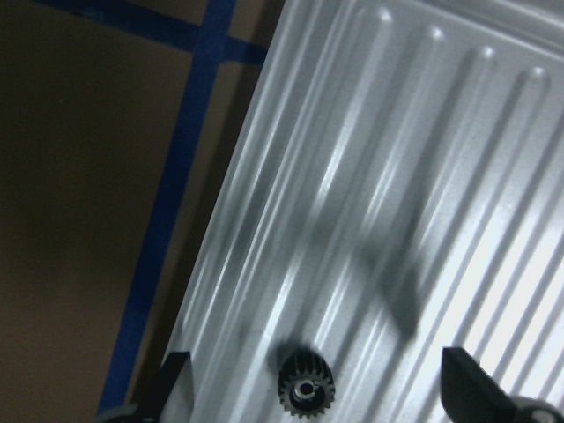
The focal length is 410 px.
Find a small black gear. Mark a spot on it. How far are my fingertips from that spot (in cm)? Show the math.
Where the fingertips would meet: pixel (314, 360), depth ≈ 16.0 cm
Small black gear: pixel (306, 385), depth ≈ 15.8 cm
Forward = object depth − fingertip depth = 15.8 − 16.0 = -0.2 cm
Right of the fingertips ≈ -0.3 cm
Down from the fingertips ≈ 0.9 cm
Straight-line distance = √(forward² + right² + down²) = √((-0.2)² + (-0.3)² + 0.9²) = 1.0 cm
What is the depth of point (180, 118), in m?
0.153
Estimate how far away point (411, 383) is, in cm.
16.8
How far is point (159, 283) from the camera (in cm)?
16.5
